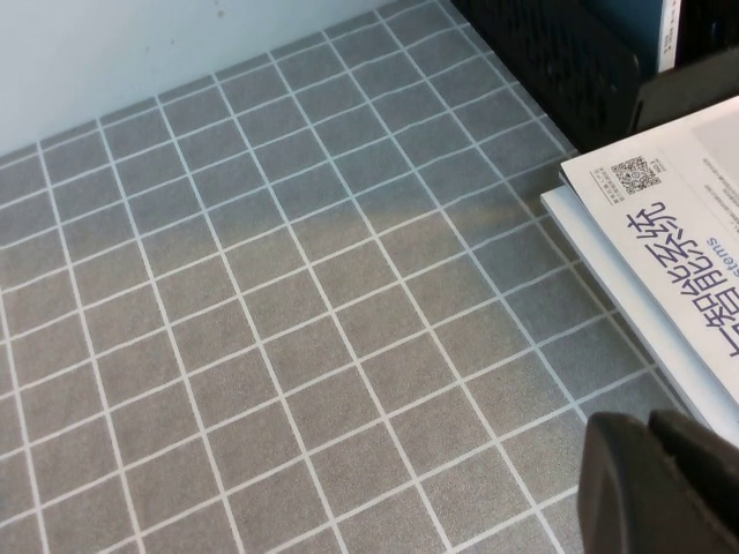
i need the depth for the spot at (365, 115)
around 23.0 in
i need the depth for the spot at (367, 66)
around 24.4 in
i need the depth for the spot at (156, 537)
around 15.7 in
